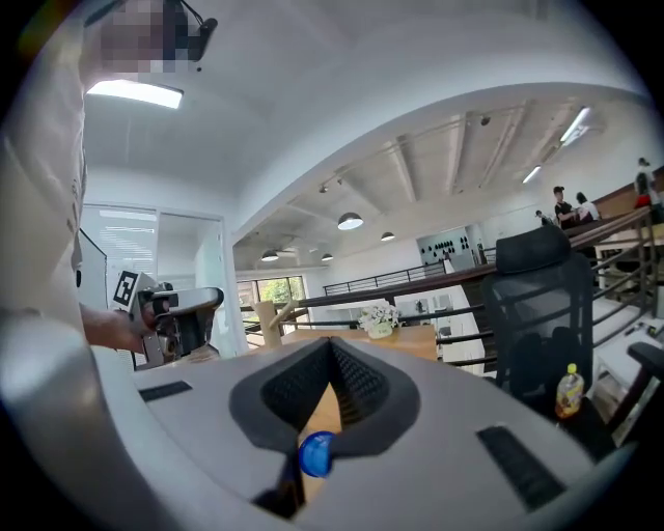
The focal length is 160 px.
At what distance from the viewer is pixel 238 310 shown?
2.02 metres

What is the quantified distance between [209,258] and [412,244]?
6844 millimetres

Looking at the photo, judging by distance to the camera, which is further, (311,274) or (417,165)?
(311,274)

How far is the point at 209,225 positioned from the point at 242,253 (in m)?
3.13

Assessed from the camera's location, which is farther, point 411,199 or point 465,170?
point 411,199

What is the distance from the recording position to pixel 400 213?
6360 millimetres

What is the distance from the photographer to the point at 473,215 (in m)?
4.94

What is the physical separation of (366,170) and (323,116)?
2909 millimetres

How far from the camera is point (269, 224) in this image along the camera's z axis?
5.33 meters

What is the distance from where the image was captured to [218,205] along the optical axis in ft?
6.84

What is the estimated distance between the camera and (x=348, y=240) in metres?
7.28

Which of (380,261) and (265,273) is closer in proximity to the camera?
(265,273)

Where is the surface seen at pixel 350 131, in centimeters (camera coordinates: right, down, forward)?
(13.5, -112.7, 112.2)

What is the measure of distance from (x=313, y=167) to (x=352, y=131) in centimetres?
47.3

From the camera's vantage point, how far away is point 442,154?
327.3 cm

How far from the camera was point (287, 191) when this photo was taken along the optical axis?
1.61m

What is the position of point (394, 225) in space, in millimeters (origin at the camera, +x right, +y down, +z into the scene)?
(2625, -1573, 6490)

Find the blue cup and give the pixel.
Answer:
(314, 454)
